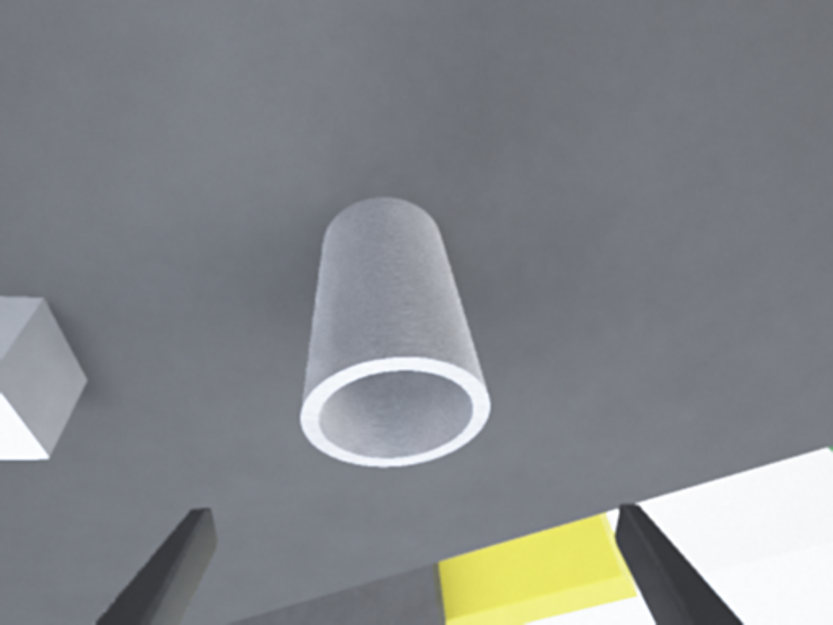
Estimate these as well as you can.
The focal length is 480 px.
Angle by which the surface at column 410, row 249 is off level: 88°
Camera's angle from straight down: 45°
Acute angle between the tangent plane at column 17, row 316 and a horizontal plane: 90°
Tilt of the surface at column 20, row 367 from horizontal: 90°
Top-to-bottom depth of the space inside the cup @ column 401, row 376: 7.5 cm
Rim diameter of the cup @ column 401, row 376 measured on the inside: 4.3 cm
